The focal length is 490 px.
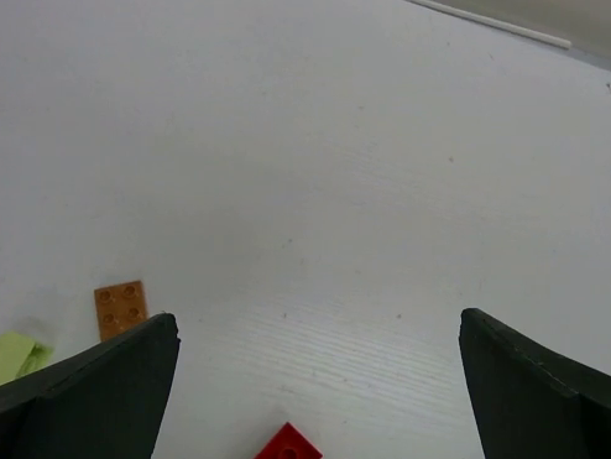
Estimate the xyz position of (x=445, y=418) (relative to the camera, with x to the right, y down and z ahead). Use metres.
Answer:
(0.102, 0.137, 0.341)

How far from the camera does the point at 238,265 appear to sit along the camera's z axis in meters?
0.368

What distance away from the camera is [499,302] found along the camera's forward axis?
0.382m

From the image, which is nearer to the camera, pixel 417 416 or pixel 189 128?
pixel 417 416

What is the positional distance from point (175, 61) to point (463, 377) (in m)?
0.352

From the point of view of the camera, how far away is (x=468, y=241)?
1.311 ft

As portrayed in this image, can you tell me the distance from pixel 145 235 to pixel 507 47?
1.296 feet

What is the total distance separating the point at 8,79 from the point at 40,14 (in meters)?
0.071

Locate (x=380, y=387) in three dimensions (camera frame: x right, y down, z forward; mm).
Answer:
(54, 114, 344)

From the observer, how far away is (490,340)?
114mm

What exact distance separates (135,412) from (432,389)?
0.276m

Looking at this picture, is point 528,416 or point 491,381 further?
point 491,381

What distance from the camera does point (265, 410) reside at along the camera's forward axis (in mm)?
330

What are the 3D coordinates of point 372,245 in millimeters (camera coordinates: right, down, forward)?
(54, 13, 388)

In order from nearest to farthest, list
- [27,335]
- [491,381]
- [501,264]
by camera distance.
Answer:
[491,381], [27,335], [501,264]

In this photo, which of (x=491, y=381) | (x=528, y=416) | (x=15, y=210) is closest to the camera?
(x=528, y=416)

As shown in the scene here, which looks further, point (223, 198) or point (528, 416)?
point (223, 198)

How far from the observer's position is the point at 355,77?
45.3 centimetres

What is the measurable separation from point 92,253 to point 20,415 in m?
0.301

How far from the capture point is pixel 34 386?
3.59 inches

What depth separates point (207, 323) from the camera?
34.8 centimetres

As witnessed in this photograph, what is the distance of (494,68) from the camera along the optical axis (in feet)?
1.575

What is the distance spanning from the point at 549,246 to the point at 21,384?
41.1cm
